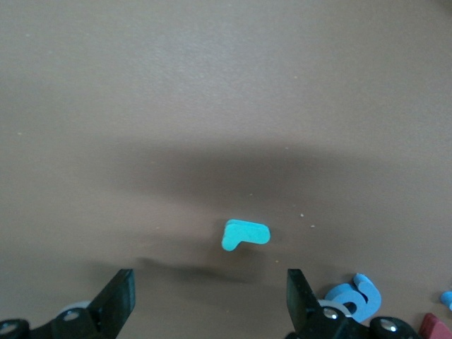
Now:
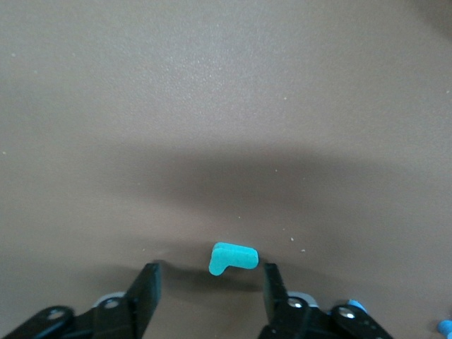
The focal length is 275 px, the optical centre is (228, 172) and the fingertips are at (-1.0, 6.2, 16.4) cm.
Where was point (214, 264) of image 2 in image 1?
[227, 240]
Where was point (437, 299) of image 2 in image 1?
[438, 272]
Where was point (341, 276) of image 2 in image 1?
[349, 251]
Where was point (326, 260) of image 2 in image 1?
[334, 237]
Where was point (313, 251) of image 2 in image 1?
[322, 227]
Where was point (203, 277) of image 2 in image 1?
[216, 253]
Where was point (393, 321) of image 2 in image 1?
[398, 294]
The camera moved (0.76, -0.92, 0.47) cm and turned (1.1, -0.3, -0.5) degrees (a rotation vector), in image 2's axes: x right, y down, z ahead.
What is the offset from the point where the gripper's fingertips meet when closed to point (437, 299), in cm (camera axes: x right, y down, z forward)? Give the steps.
In image 1: (438, 272)
Lens distortion: small
Without the rotation = (438, 272) rotated by (-1.1, 0.3, 0.5) degrees = (441, 280)
Disparity in y = 280 - 299 = -19 px
Pixels from centre = 280 - 172 = 108 px
Depth = (focal length · move down - pixels from centre · move ahead) / disparity = (275 · (-0.92) - 108 · 0.47) / (-19) = (-253 - 50.76) / (-19) = -303.76 / (-19) = 16.0 cm
Right of the camera ≈ 12.3 cm
Down from the camera ≈ 7.5 cm
Offset = (right, down, depth) - fingertips = (12.3, 7.5, 16.0) - (-1.0, 6.2, 16.4) = (13.3, 1.3, -0.4) cm
Between the fingers? no
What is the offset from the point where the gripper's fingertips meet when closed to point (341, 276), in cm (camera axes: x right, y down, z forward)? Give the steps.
In image 1: (349, 251)
Lens distortion: small
Without the rotation = (349, 251) rotated by (-1.1, 0.3, 0.5) degrees = (351, 258)
Disparity in y = 258 - 276 = -18 px
Pixels from centre = 258 - 172 = 86 px
Depth = (focal length · move down - pixels from centre · move ahead) / disparity = (275 · (-0.92) - 86 · 0.47) / (-18) = (-253 - 40.42) / (-18) = -293.42 / (-18) = 16.3 cm
Right of the camera = (x - centre x) · depth / focal length = (341 - 228) · 16.3 / 275 = 6.7 cm
Down from the camera = (y - centre y) · depth / focal length = (276 - 172) · 16.3 / 275 = 6.2 cm
Offset = (right, down, depth) - fingertips = (6.7, 6.2, 16.3) - (-1.0, 6.2, 16.4) = (7.7, 0.0, -0.1) cm
Between the fingers? no
